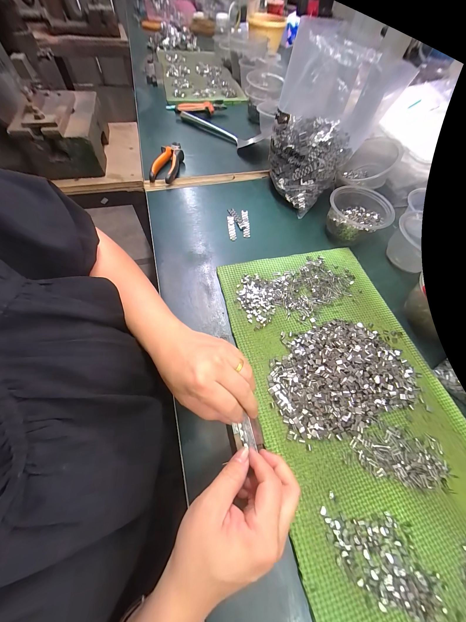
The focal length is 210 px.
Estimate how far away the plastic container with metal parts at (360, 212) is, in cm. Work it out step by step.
Opposite edges: (326, 215), (395, 215)
Real size across the view ≈ 12.9 cm
Size in the image = 395 - 326 = 69 px
Distance = focal length * real size / size in the image = 210 * 12.9 / 69 = 39.3 cm
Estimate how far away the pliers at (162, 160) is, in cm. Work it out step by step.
Opposite edges: (168, 145), (153, 182)
Real size across the view ≈ 9.1 cm
Size in the image = sqrt((168 - 153)^2 + (182 - 145)^2) = 40 px
Distance = focal length * real size / size in the image = 210 * 9.1 / 40 = 47.8 cm
